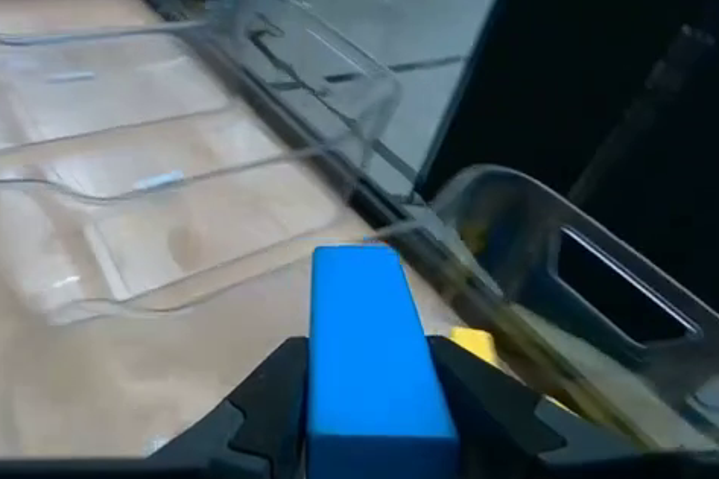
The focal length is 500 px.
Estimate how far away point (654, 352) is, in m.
0.240
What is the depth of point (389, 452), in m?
0.078
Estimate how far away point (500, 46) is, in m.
1.299
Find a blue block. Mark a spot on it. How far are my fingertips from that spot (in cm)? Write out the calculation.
Where the fingertips would meet: at (366, 356), depth ≈ 10.9 cm
Blue block: at (383, 444), depth ≈ 7.7 cm
Ahead = object depth - fingertip depth = 7.7 - 10.9 = -3.2 cm
Right of the fingertips ≈ 0.0 cm
Down from the fingertips ≈ 0.9 cm
Straight-line distance = √(ahead² + right² + down²) = √((-3.2)² + 0.0² + 0.9²) = 3.3 cm
